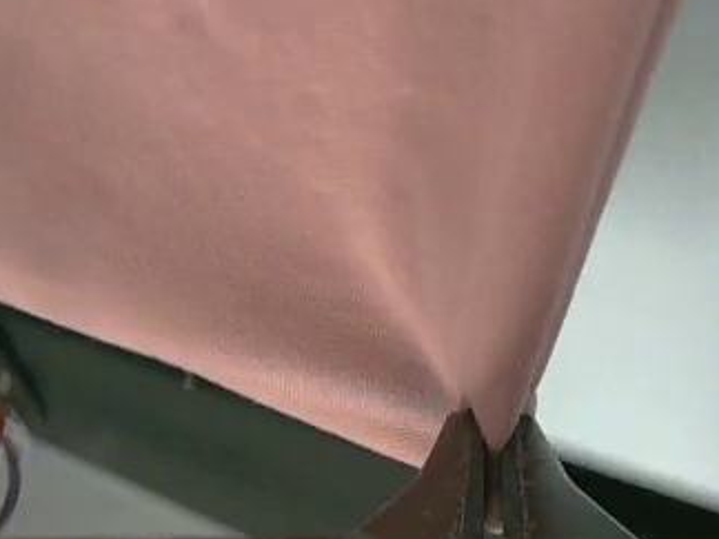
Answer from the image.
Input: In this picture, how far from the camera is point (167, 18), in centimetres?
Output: 22.3
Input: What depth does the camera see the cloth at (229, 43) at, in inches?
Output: 8.5
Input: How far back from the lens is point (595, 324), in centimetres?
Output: 25.0
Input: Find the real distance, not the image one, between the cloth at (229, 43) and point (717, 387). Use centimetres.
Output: 16.3
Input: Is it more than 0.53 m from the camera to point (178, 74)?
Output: No.
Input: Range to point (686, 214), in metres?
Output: 0.203
